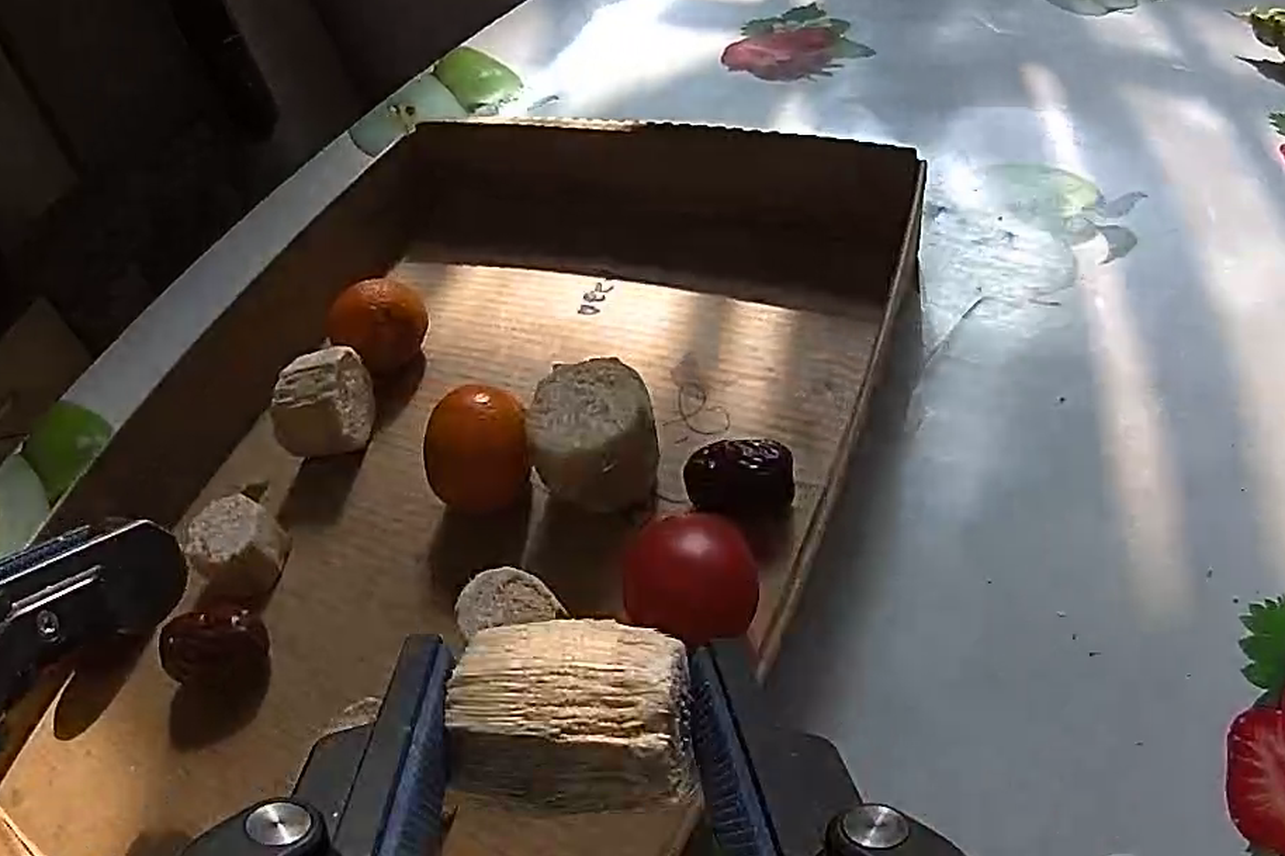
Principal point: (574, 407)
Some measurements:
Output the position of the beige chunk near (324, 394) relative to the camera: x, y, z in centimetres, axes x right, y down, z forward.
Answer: [-6.9, -1.2, 24.0]
